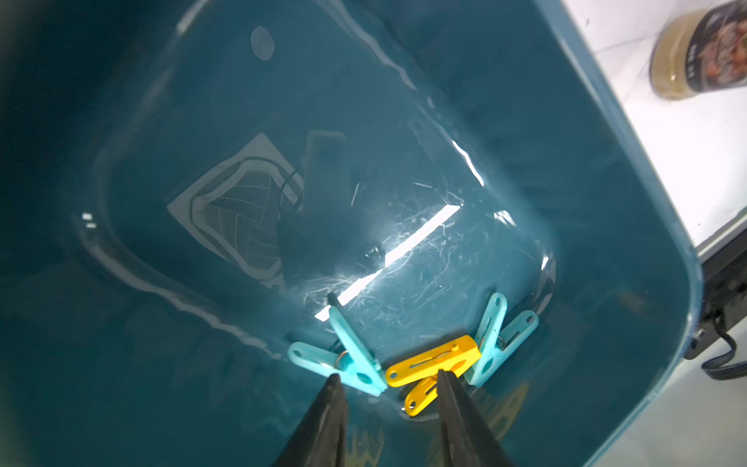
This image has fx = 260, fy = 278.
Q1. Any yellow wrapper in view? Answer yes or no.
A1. no

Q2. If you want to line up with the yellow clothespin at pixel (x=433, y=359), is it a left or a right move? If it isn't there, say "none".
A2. right

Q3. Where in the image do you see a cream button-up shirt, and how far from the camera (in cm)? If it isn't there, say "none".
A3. none

